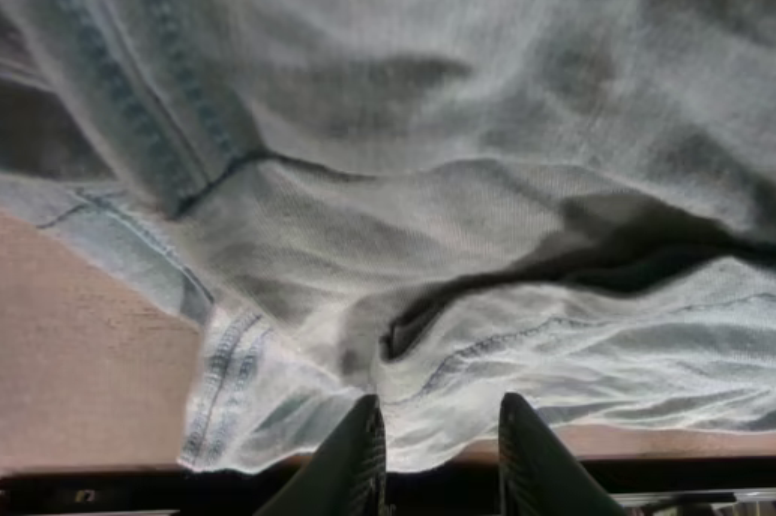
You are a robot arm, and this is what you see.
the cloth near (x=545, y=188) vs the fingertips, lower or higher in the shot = higher
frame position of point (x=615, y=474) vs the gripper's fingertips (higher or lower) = lower
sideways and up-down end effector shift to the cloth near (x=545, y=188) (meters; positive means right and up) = 0.021, 0.040
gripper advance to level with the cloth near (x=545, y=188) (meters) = 0.023
